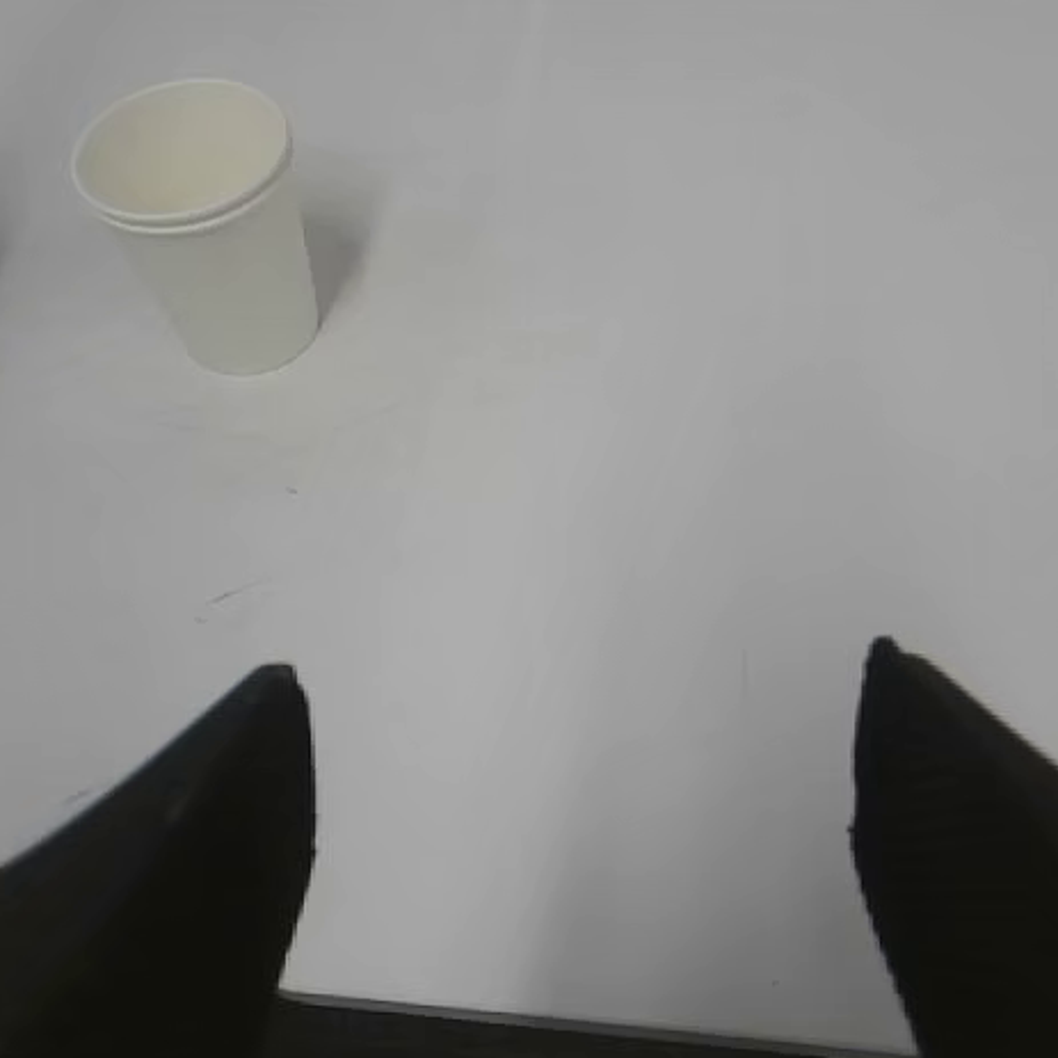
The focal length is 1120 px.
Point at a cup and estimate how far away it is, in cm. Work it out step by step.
Location: (209, 220)
Endpoints: (141, 275), (289, 172)
Size in pixels = sqrt((289 - 141)**2 + (275 - 172)**2) = 180 px
Physical size ~ 6.3 cm
Distance from the camera = focal length * physical size / size in pixels = 1120 * 6.3 / 180 = 39.2 cm
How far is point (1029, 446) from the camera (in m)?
0.417
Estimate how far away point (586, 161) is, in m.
0.516
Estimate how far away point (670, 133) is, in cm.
52.6
